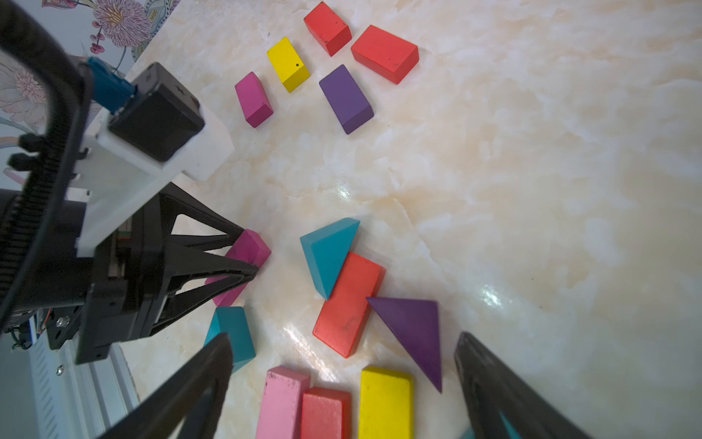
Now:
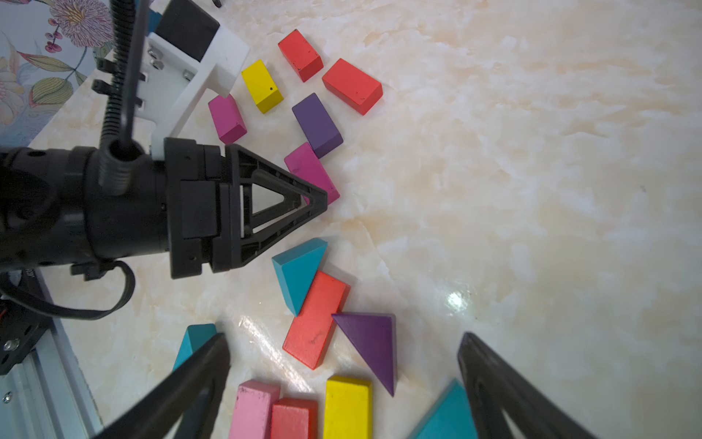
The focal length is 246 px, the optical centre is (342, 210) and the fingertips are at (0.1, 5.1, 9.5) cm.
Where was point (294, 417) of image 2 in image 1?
[326, 408]
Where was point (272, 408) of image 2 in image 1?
[302, 397]
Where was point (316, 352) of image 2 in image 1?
[350, 339]
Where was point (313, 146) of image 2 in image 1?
[341, 122]
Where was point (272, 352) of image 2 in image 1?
[301, 338]
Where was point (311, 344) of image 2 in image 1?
[343, 330]
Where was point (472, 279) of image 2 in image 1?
[534, 261]
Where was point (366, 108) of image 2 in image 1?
[400, 76]
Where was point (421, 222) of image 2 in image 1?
[467, 197]
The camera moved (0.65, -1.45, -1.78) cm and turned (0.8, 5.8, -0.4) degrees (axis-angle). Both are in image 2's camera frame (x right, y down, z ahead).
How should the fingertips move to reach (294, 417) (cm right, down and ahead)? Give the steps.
In image 1: (326, 408)
Lens distortion: small
Corrected for the turn = (326, 408) rotated by (-0.8, -5.8, 0.4) degrees = (299, 416)
Disparity in x = 299 - 294 = 5 px, too small to triangulate
Depth by eye ≈ 16.5 cm
Right of the camera ≈ -3.3 cm
Down from the camera ≈ 13.0 cm
From the fingertips = (right, down, depth) - fingertips = (-3.3, 13.0, 16.5) - (0.1, 5.1, 9.5) = (-3.4, 7.9, 7.0) cm
Is that point where the fingertips would close? no
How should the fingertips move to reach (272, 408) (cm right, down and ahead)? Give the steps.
In image 1: (302, 397)
Lens distortion: small
Corrected for the turn = (302, 397) rotated by (-0.8, -5.8, 0.4) degrees = (274, 406)
Disparity in x = 274 - 272 = 2 px, too small to triangulate
Depth by eye ≈ 17.4 cm
Right of the camera ≈ -5.0 cm
Down from the camera ≈ 13.1 cm
From the fingertips = (right, down, depth) - fingertips = (-5.0, 13.1, 17.4) - (0.1, 5.1, 9.5) = (-5.1, 8.0, 7.9) cm
Is that point where the fingertips would close? no
